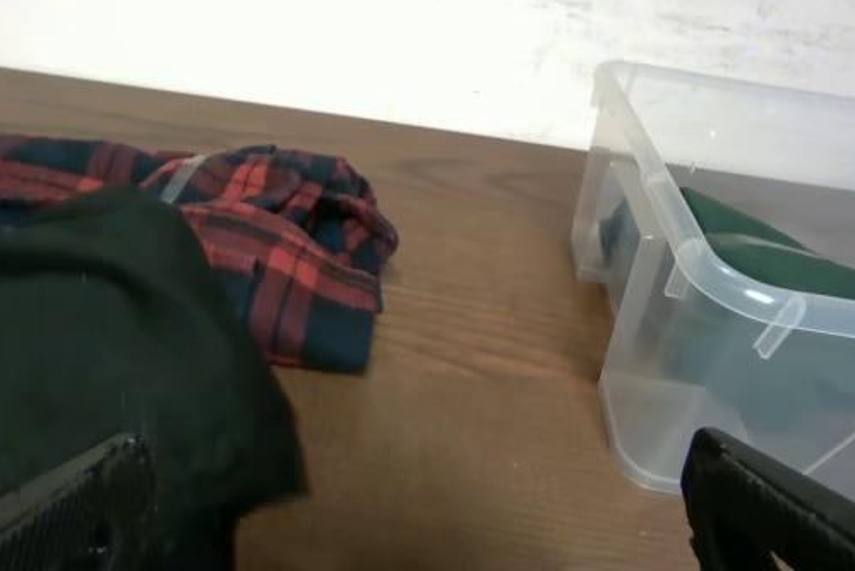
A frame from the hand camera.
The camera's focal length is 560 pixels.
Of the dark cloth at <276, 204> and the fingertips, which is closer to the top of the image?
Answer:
The dark cloth at <276, 204> is closer to the top edge than the fingertips.
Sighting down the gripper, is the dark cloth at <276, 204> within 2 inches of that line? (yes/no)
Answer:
No.
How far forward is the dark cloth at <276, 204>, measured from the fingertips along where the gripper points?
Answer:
245 millimetres along the approach axis.
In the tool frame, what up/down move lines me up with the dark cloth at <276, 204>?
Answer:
The gripper should go 43 millimetres down.
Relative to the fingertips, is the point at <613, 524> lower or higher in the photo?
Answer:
In the photo, the point at <613, 524> appears lower than the fingertips.
